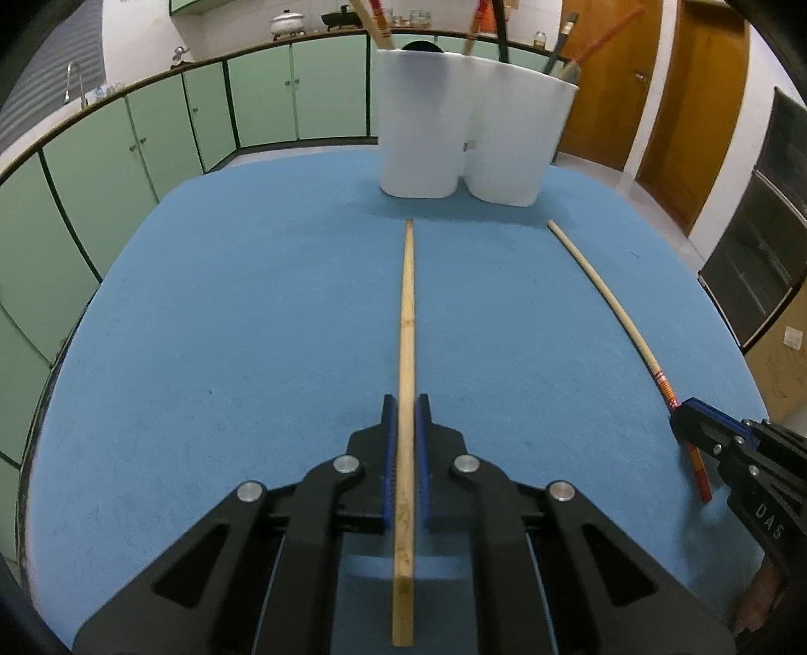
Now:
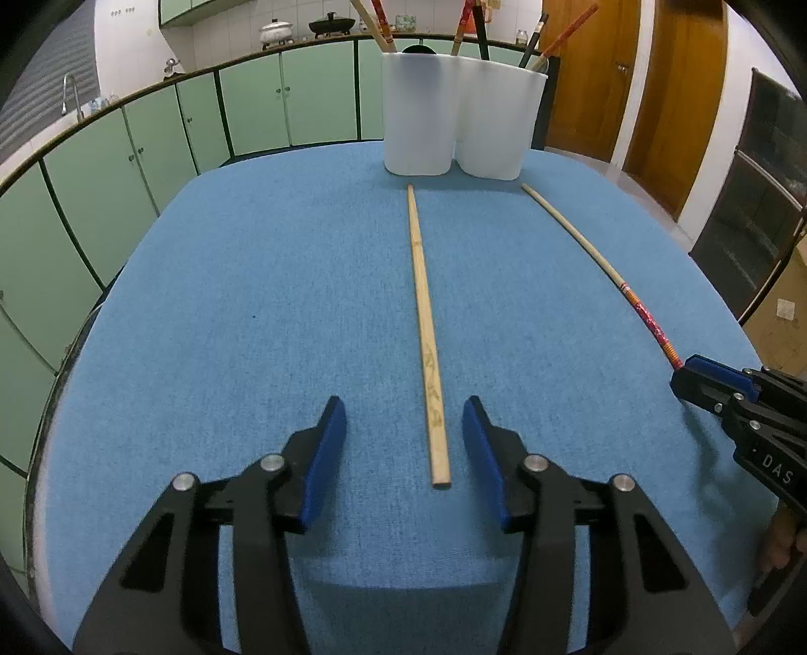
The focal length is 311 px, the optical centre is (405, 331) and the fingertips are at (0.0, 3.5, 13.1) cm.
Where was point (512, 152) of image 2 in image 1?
[529, 172]
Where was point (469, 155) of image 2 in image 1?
[479, 173]
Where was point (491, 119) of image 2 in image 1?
[507, 132]
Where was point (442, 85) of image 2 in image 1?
[449, 89]
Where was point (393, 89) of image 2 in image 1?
[389, 91]
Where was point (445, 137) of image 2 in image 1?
[452, 151]
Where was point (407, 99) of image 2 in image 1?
[406, 104]
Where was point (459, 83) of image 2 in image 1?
[471, 88]
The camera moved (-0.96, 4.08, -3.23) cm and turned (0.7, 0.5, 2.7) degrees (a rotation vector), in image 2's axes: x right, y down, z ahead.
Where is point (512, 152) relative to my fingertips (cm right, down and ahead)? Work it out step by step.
In image 1: (529, 172)
Lens distortion: too large to triangulate
Depth ≈ 25.4 cm
Right of the camera ≈ 10.5 cm
Down from the camera ≈ -17.4 cm
From the fingertips = (right, down, depth) − fingertips = (10.5, -17.4, 25.4) − (0.0, 3.5, 13.1) = (10.5, -20.9, 12.3) cm
Between the fingers? no
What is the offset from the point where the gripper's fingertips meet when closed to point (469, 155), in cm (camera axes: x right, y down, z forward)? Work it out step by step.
In image 1: (479, 173)
Lens distortion: too large to triangulate
Depth ≈ 26.6 cm
Right of the camera ≈ 6.3 cm
Down from the camera ≈ -17.3 cm
From the fingertips = (right, down, depth) − fingertips = (6.3, -17.3, 26.6) − (0.0, 3.5, 13.1) = (6.3, -20.8, 13.5) cm
Between the fingers? no
